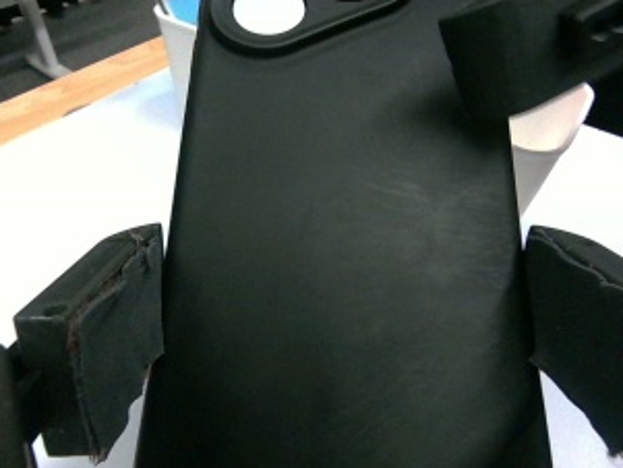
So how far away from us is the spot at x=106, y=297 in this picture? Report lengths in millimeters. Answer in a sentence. The camera is separated from the spot at x=106, y=297 by 67 mm.
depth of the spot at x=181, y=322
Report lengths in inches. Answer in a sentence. From the lens, the spot at x=181, y=322 is about 3.3 in away.
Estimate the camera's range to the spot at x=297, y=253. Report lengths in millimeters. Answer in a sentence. The spot at x=297, y=253 lies at roughly 88 mm from the camera.
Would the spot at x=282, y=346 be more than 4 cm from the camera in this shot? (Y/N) Y
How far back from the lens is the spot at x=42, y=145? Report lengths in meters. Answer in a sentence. The z-distance from the camera to the spot at x=42, y=145 is 0.348 m.
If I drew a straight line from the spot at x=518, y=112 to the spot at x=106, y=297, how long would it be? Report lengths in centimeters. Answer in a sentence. From the spot at x=518, y=112 to the spot at x=106, y=297 it is 8.2 cm.
